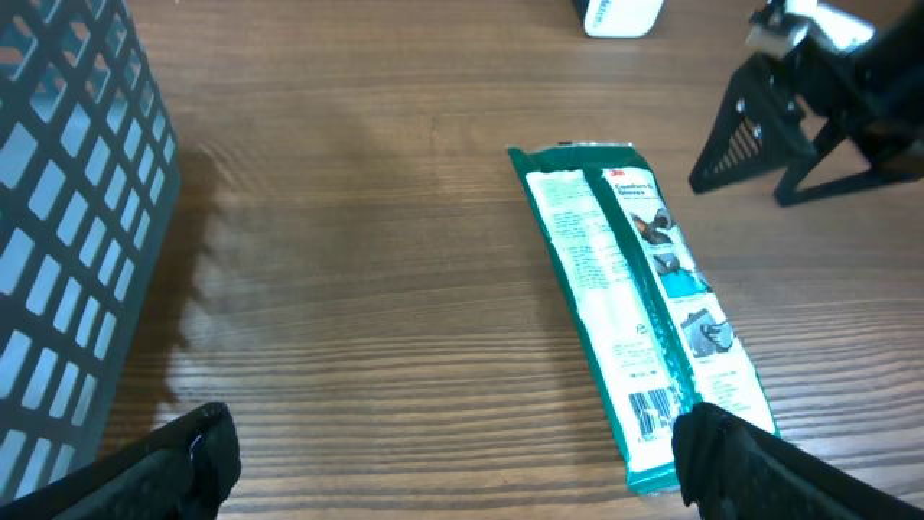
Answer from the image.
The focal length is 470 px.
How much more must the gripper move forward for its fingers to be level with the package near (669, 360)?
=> 7.2 inches.
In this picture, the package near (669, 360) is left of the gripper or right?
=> Right.
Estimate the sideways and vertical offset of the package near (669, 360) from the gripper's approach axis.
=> 5.5 inches right / 5.0 inches down.
